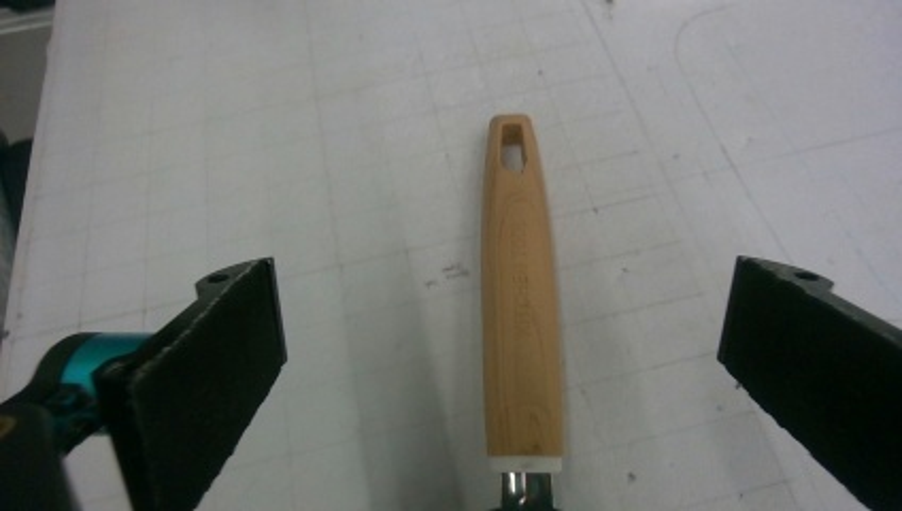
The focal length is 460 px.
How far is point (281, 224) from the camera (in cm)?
17.4
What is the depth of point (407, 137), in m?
0.185
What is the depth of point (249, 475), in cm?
14.1
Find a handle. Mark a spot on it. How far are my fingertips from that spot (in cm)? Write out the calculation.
Where the fingertips would meet: pixel (487, 281), depth: about 11.2 cm
Handle: pixel (520, 309), depth: about 13.5 cm
Ahead = object depth - fingertip depth = 13.5 - 11.2 = 2.3 cm
Right of the fingertips: about 1.1 cm
Down from the fingertips: about 0.9 cm
Straight-line distance = sqrt(ahead^2 + right^2 + down^2) = sqrt(2.3^2 + 1.1^2 + 0.9^2) = 2.7 cm
